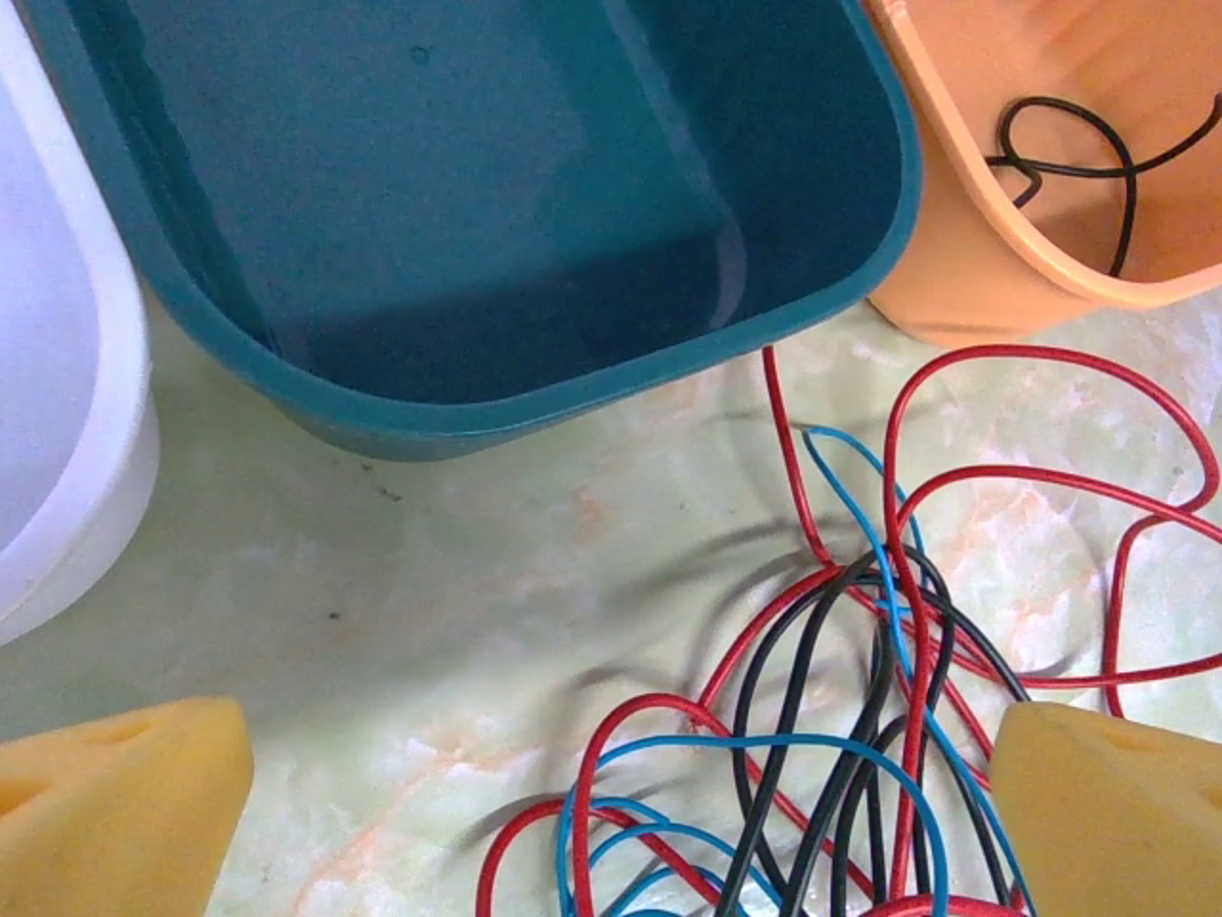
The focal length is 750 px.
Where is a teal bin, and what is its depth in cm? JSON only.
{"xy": [451, 224], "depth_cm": 19.8}
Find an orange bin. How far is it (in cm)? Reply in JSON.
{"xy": [990, 268], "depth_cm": 19.5}
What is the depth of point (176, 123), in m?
0.181
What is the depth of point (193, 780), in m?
0.080
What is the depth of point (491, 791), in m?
0.170
